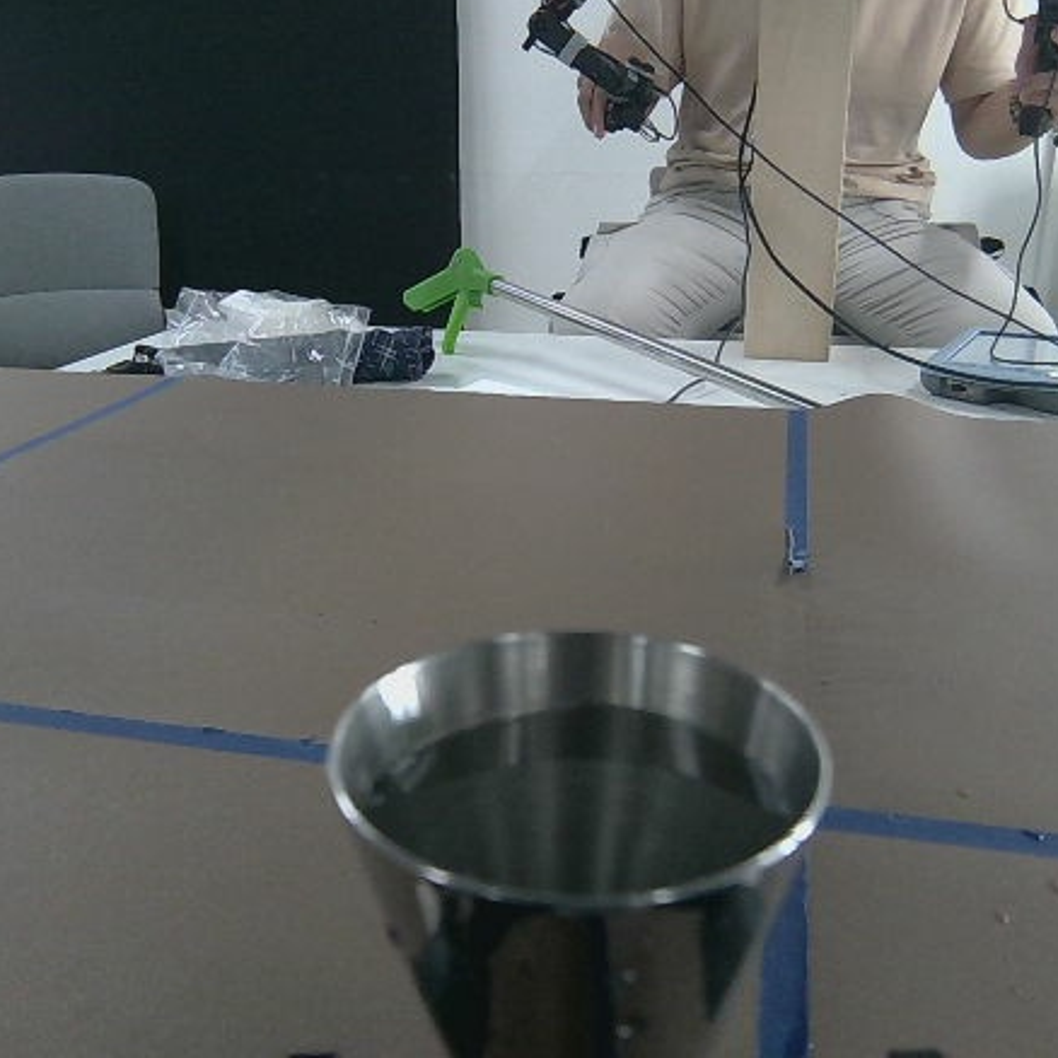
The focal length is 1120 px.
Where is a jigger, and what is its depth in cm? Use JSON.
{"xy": [583, 810], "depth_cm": 12.5}
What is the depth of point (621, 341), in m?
1.080
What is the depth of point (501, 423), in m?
0.636
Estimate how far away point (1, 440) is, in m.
0.613
